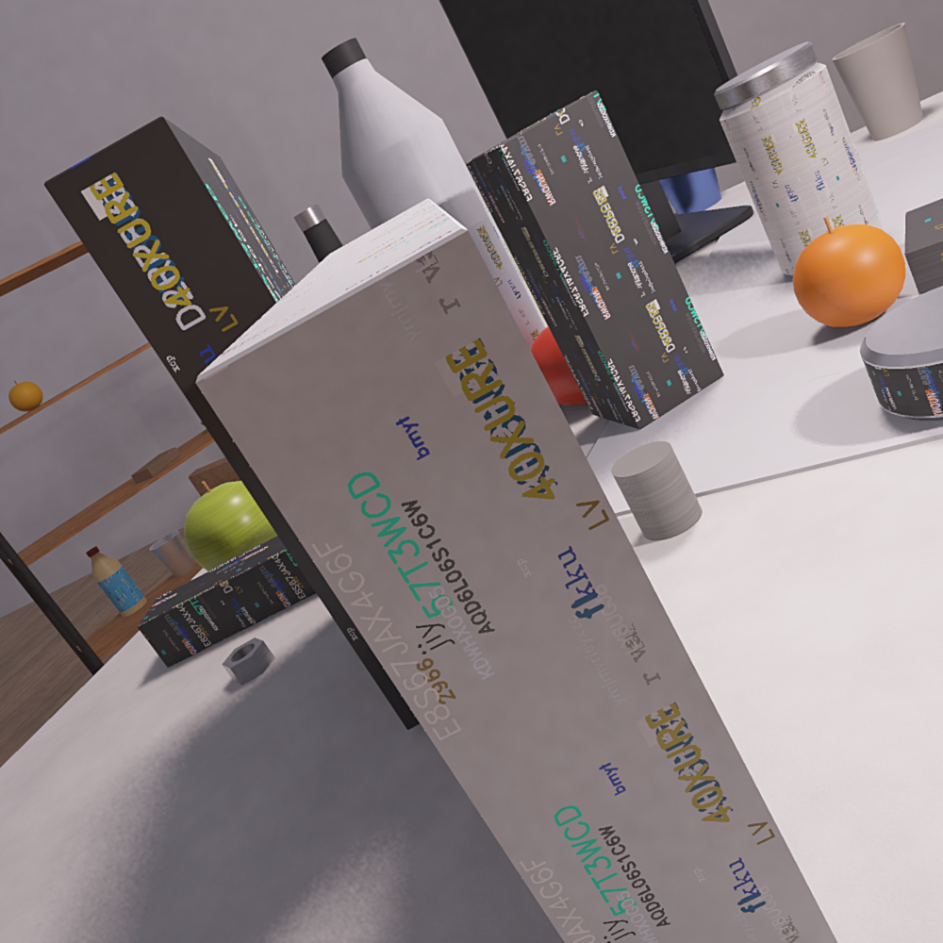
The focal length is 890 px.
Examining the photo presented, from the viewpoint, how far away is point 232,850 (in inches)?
15.27

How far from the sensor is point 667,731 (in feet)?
0.62

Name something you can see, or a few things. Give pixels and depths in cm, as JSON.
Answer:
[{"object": "monitor", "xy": [633, 75], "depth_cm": 84.3}]

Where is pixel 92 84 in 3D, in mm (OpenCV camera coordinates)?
(-1477, -1510, 3467)

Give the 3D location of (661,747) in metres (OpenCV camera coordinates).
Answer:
(0.041, 0.059, 0.192)

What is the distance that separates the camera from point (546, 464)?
6.69 inches

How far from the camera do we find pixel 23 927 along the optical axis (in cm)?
41.9

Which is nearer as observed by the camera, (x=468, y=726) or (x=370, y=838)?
(x=468, y=726)

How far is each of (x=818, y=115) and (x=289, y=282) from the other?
1.298ft

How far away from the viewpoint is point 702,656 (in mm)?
343

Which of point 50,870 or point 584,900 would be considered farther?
point 50,870

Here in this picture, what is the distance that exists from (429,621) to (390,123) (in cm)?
54.5

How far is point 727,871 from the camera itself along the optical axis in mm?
203

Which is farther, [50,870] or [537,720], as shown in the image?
[50,870]

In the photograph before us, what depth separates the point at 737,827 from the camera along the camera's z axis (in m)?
0.20

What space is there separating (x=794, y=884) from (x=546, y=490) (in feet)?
0.38

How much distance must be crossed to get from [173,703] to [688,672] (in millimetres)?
460

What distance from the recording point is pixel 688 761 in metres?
0.19
